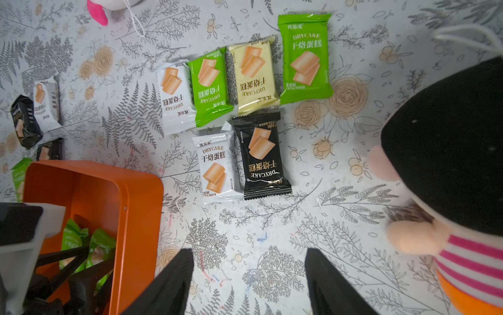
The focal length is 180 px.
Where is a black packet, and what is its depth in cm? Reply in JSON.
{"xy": [266, 182], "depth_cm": 19.1}
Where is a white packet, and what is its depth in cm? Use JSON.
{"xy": [213, 146], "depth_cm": 20.9}
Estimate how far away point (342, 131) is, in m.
0.184
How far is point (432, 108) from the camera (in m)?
0.104
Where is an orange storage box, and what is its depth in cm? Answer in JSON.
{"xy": [110, 198], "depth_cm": 27.2}
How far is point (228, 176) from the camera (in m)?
0.203
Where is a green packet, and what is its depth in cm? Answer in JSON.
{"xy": [302, 29], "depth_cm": 18.0}
